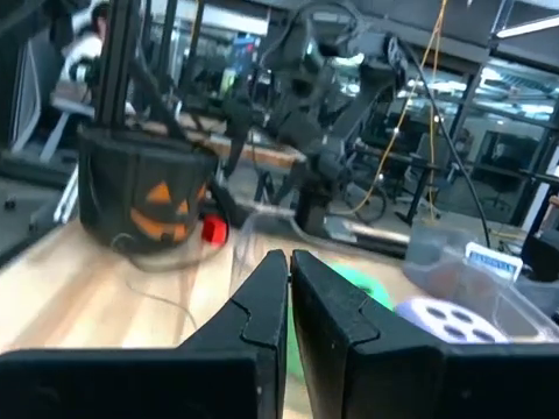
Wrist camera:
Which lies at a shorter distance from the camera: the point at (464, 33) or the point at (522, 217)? point at (464, 33)
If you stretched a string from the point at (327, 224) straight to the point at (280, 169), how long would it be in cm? 91.7
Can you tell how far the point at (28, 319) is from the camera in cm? 30.6
